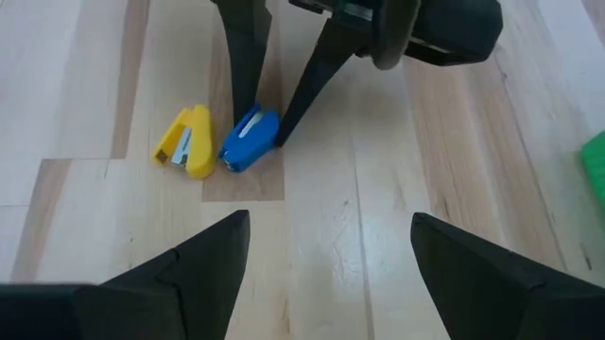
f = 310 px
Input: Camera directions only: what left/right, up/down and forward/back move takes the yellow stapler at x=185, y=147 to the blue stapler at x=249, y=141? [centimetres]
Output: 3.4 right, 0.4 up, 0.3 forward
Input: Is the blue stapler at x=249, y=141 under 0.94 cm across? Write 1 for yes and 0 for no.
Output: 0
